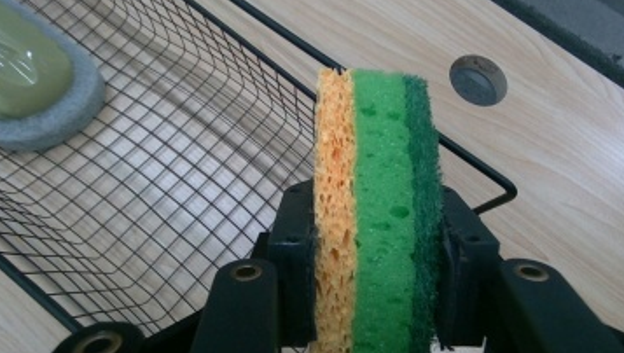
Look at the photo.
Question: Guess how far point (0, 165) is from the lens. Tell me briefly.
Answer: I'd say 0.25 meters.

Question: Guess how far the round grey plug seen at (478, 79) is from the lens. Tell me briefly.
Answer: I'd say 0.31 meters.

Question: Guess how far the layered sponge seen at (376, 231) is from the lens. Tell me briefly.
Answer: I'd say 0.08 meters.

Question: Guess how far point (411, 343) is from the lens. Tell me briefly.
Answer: I'd say 0.07 meters.

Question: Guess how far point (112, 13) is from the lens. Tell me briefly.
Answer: I'd say 0.30 meters.

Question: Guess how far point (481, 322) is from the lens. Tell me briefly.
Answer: I'd say 0.07 meters.

